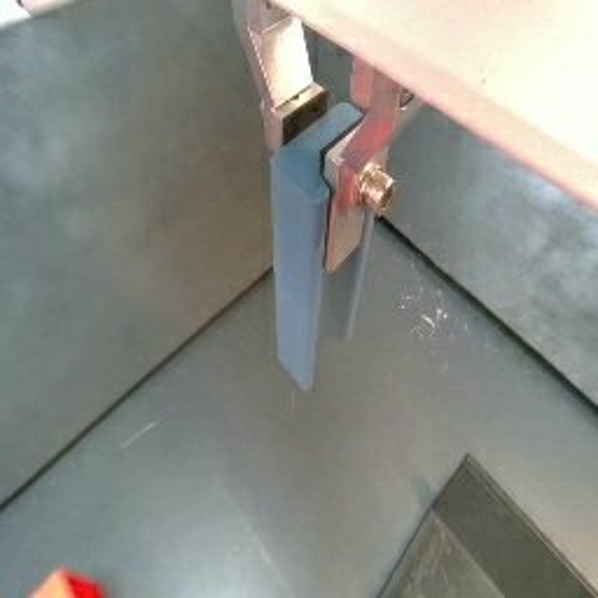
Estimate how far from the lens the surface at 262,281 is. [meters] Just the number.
0.359
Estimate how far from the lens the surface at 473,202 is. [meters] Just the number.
0.344
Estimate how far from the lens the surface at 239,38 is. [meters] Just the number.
0.325
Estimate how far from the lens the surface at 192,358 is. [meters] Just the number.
0.320
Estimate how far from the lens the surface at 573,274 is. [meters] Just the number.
0.303
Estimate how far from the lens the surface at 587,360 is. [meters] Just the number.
0.297
